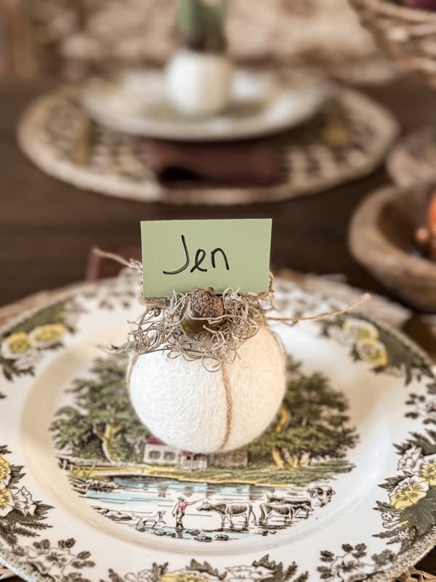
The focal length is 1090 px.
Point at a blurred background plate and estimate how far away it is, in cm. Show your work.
Location: (235, 122)
Edge pixels: (87, 107), (323, 102)
Apparent span = sqrt((323 - 87)**2 + (107 - 102)**2) = 236 px
Physical span ~ 22.6 cm
Distance = focal length * physical span / apparent span = 1090 * 22.6 / 236 = 104.4 cm
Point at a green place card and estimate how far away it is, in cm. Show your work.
Location: (205, 254)
Edge pixels: (142, 259), (269, 252)
Apparent span = sqrt((269 - 142)**2 + (259 - 252)**2) = 127 px
Physical span ~ 7.0 cm
Distance = focal length * physical span / apparent span = 1090 * 7.0 / 127 = 60.1 cm
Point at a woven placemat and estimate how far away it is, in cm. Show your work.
Location: (131, 173)
Edge pixels: (24, 150), (390, 144)
Apparent span = sqrt((390 - 24)**2 + (150 - 144)**2) = 366 px
Physical span ~ 33.6 cm
Distance = focal length * physical span / apparent span = 1090 * 33.6 / 366 = 100.1 cm
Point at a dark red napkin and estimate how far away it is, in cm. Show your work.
Location: (215, 164)
Edge pixels: (147, 159), (283, 165)
Apparent span = sqrt((283 - 147)**2 + (165 - 159)**2) = 136 px
Physical span ~ 11.9 cm
Distance = focal length * physical span / apparent span = 1090 * 11.9 / 136 = 95.4 cm
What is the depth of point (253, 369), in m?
0.607
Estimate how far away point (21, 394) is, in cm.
65.4
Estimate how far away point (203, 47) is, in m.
0.965
